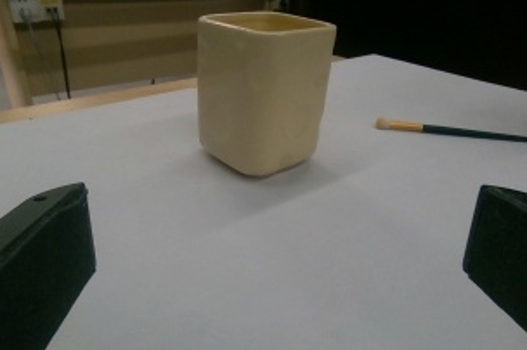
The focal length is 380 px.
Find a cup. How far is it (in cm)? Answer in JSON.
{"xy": [266, 49], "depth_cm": 24.1}
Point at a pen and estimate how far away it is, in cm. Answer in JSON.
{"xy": [396, 125], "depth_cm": 40.1}
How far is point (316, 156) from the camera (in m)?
0.344
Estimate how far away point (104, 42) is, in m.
1.540
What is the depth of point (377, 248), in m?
0.239
